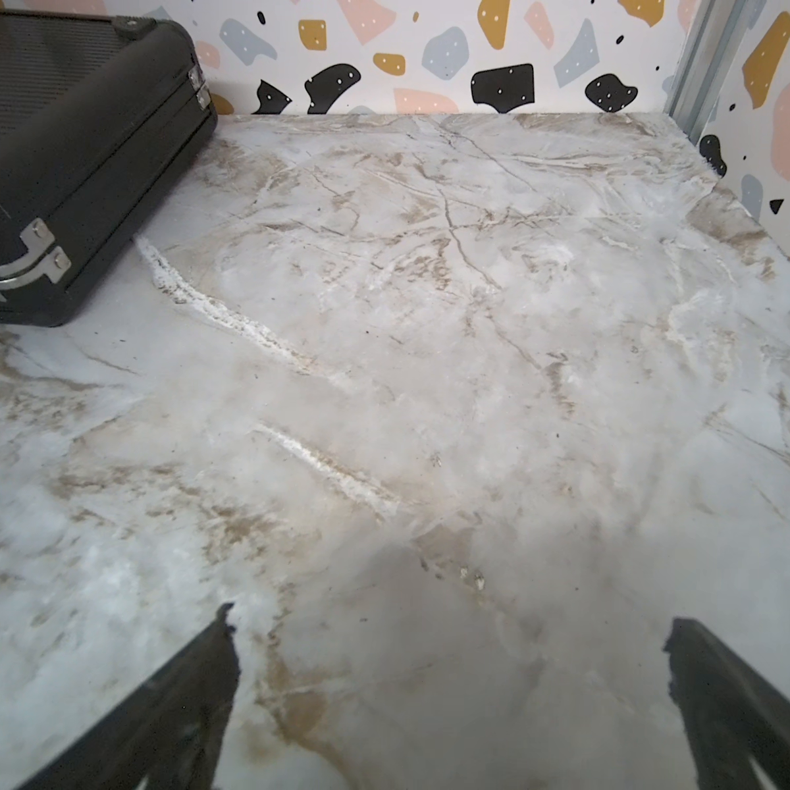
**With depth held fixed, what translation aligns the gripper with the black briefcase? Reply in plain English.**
7.5 in left and 3.8 in up should do it.

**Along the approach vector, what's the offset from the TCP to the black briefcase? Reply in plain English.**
Around 6.0 in forward.

